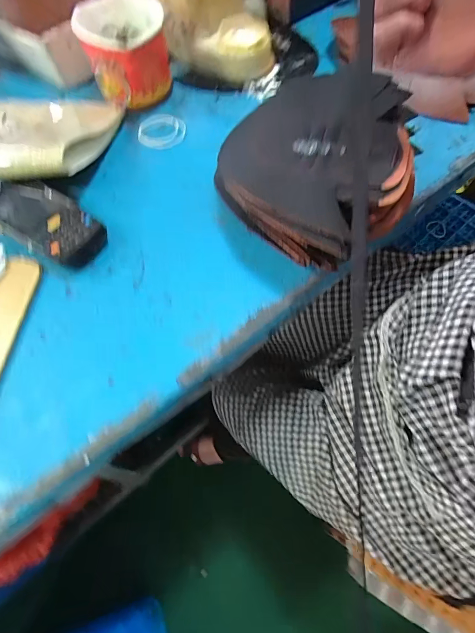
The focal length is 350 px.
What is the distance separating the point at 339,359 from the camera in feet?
1.53

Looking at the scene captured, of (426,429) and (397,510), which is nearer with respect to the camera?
(426,429)

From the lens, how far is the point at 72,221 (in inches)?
15.24

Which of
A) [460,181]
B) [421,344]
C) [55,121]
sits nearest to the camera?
[421,344]

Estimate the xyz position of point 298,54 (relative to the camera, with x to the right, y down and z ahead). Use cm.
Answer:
(9.0, -37.5, 53.4)

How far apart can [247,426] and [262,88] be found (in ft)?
1.58

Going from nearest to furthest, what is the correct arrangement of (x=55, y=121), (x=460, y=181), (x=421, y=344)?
(x=421, y=344) → (x=460, y=181) → (x=55, y=121)

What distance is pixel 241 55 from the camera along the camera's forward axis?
1.575 ft

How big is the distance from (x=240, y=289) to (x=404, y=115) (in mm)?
254

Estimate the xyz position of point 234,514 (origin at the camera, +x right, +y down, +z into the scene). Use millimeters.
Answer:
(-6, 557, 921)

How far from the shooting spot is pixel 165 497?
36.34 inches

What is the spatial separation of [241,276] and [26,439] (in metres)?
0.25

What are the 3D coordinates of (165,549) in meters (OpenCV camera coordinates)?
(-0.195, 0.638, 0.894)

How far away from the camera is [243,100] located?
503 millimetres

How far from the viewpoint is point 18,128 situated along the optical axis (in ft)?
1.61

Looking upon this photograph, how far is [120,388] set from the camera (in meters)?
0.32

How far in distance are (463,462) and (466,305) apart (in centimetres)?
14.3

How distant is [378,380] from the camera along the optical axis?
389 millimetres

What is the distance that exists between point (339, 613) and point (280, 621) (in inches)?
5.84

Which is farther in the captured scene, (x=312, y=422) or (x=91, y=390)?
(x=312, y=422)

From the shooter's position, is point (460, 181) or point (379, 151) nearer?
point (379, 151)

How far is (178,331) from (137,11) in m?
0.44

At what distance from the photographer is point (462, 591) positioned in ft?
1.05
